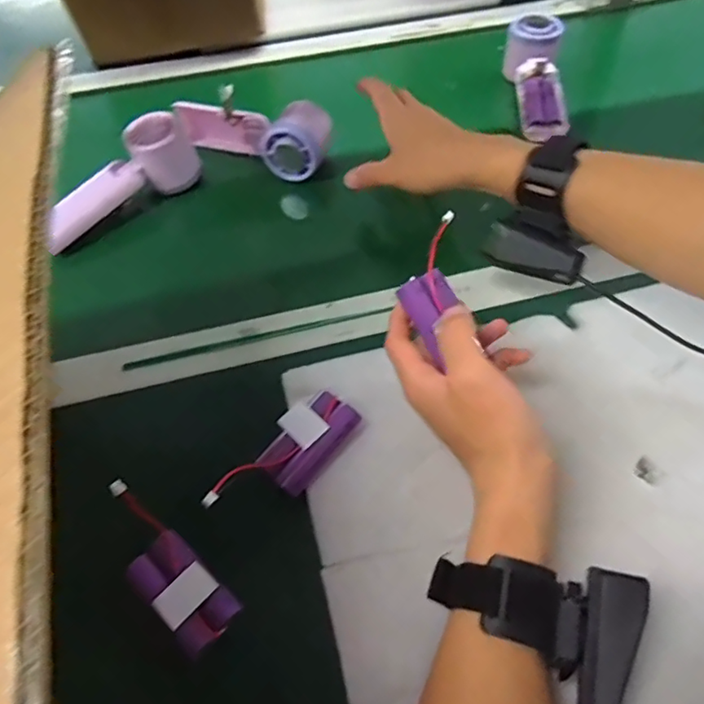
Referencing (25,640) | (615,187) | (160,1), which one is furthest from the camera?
(160,1)

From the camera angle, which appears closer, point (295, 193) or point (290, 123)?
point (290, 123)

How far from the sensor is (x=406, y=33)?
716 millimetres

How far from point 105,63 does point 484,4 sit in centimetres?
48.5

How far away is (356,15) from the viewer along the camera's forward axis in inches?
29.25

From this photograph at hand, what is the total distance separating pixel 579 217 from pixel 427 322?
0.131 meters

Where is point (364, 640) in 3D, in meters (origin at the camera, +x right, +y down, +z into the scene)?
(0.007, 0.154, 0.296)

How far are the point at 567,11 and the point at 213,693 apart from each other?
0.876 m

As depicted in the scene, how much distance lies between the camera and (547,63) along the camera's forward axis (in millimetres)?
600

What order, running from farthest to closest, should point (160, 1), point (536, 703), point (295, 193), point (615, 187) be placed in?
point (160, 1) → point (295, 193) → point (615, 187) → point (536, 703)

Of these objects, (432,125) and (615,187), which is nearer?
(615,187)

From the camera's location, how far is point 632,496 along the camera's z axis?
345 millimetres

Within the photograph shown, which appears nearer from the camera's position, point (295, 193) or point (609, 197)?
point (609, 197)

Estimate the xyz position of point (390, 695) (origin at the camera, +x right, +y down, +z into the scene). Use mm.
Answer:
(20, 176, 283)

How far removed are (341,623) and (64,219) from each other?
15.53 inches

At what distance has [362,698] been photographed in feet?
0.927

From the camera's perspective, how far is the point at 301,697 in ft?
1.482

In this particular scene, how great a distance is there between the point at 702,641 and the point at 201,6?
0.746 m

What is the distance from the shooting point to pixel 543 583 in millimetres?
261

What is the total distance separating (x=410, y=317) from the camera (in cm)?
34.6

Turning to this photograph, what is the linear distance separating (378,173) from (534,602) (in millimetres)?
345

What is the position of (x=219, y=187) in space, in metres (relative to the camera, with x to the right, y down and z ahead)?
(-0.135, -0.167, 0.573)

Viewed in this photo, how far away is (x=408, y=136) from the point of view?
44.9cm
